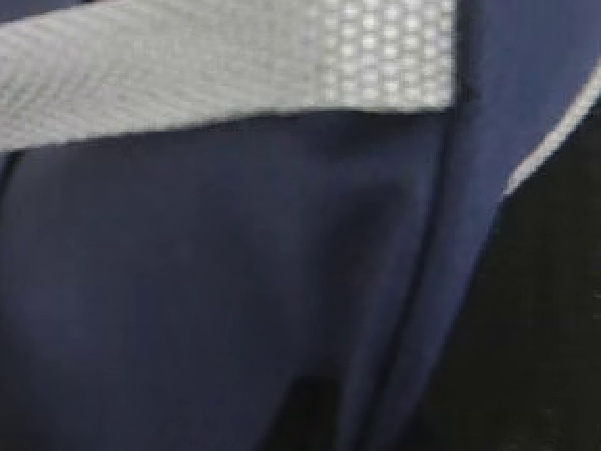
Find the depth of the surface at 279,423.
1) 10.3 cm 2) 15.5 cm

1

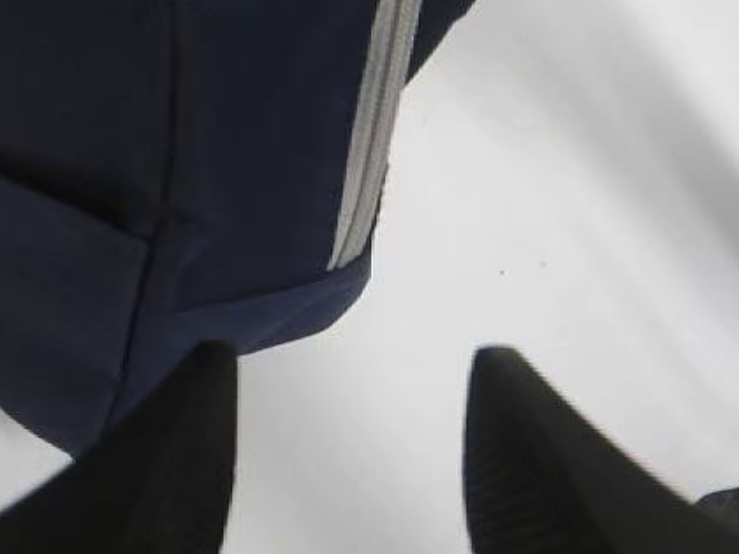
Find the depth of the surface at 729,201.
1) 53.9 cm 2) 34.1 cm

1

